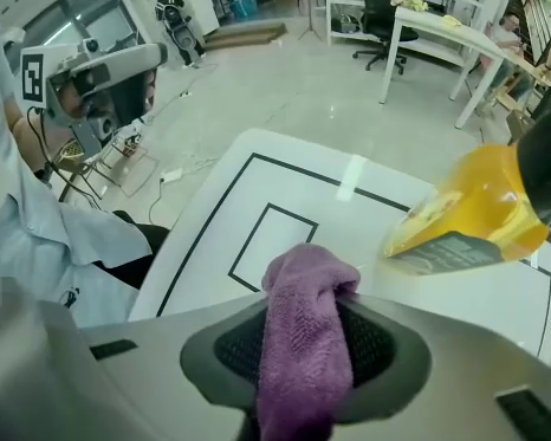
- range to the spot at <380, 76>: 137 centimeters.
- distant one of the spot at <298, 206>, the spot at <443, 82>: The spot at <443, 82>.
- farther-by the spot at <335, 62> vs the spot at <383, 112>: 43 centimeters.
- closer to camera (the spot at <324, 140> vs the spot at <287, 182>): The spot at <287, 182>.
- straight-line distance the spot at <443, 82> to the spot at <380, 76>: 88 centimeters.
